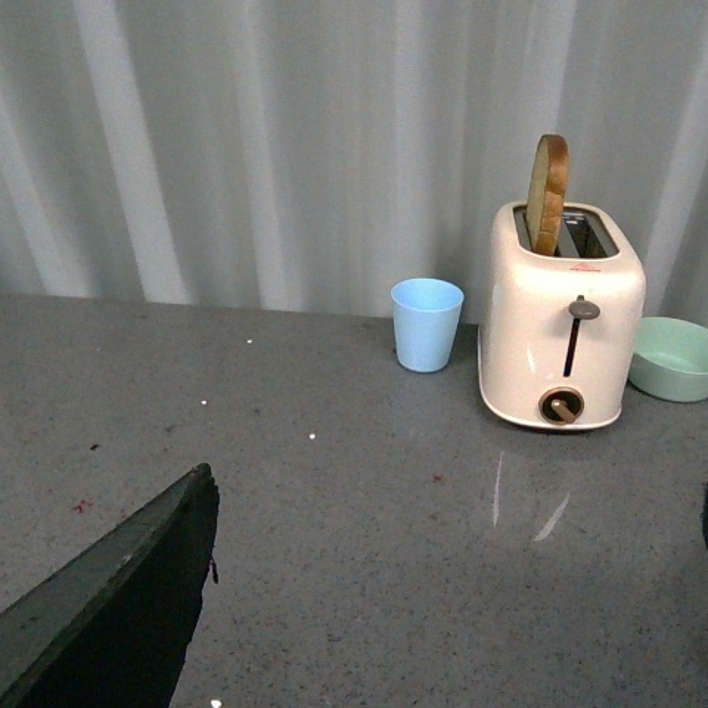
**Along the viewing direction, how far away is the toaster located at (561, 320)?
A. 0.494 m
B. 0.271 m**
A

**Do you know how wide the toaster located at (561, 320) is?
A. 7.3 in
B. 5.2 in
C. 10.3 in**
B

